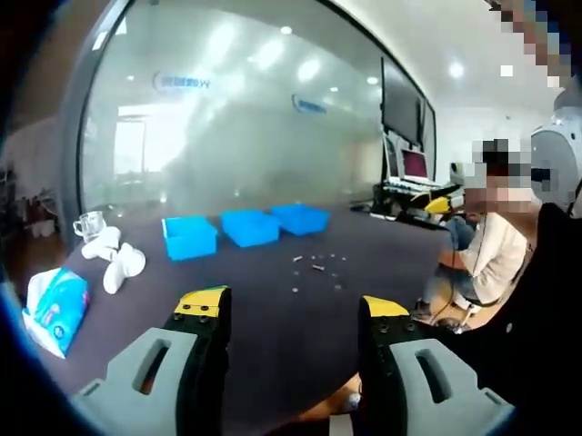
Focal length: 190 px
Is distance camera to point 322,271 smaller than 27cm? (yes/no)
No.
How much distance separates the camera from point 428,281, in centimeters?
29.3
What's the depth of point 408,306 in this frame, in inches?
9.2
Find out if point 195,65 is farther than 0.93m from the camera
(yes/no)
No.
